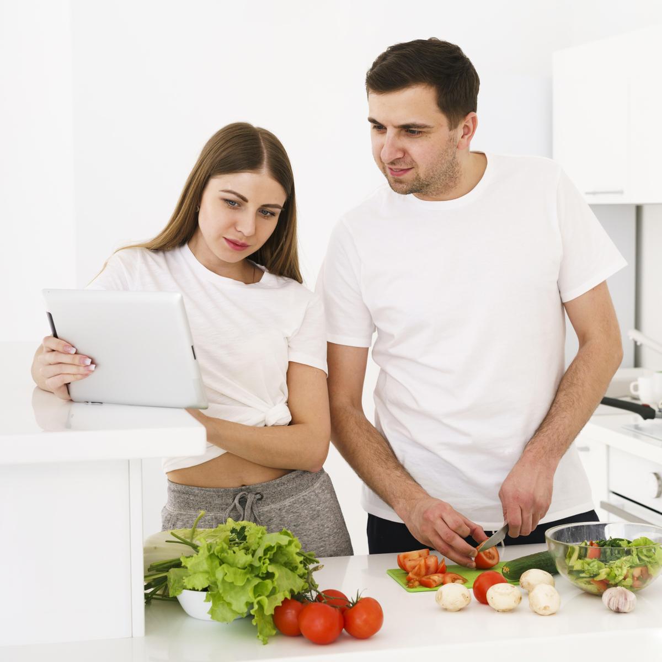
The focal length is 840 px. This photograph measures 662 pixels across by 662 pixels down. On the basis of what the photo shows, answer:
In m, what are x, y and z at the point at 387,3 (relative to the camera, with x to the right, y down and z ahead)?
(0.25, -1.43, 3.68)

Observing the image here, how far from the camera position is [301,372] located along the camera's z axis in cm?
174

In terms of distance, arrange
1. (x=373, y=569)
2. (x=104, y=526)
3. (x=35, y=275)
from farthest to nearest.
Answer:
(x=35, y=275) > (x=373, y=569) > (x=104, y=526)

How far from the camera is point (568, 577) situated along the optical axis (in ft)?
4.36

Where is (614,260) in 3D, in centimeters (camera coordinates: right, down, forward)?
(63, -16, 187)

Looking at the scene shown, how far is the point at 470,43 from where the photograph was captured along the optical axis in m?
3.75

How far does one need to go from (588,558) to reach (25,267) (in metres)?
2.91

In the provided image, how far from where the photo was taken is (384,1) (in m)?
3.68

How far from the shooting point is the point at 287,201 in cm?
183

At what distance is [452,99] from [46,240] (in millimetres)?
2316

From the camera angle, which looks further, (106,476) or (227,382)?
(227,382)

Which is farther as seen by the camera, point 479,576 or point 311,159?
point 311,159

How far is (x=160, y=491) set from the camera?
3586 mm

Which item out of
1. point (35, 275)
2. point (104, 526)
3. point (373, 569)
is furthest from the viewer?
point (35, 275)

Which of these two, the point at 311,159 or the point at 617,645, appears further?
the point at 311,159

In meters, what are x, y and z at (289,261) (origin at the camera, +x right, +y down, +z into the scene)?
(-0.09, -0.15, 1.86)

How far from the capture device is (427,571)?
1419 millimetres

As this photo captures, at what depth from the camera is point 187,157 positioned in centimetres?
357

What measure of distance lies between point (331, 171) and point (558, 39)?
123cm

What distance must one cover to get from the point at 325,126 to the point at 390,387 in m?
2.08

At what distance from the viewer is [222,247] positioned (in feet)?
5.60

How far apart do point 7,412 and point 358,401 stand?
876 mm

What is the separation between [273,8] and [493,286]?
2.30 metres
